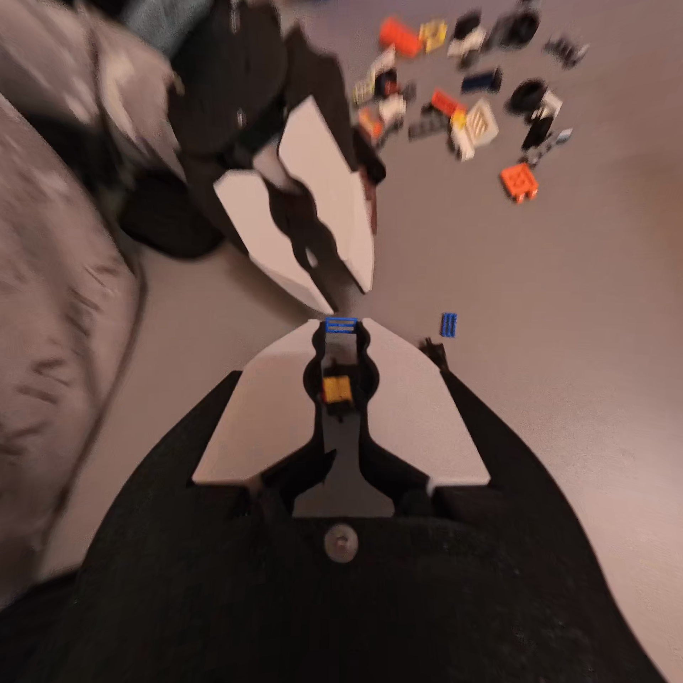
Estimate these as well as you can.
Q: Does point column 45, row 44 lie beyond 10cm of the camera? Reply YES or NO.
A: YES
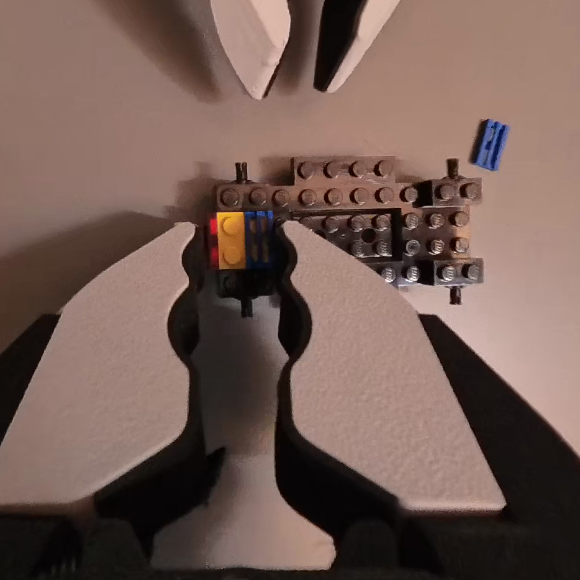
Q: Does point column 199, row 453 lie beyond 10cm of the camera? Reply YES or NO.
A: NO
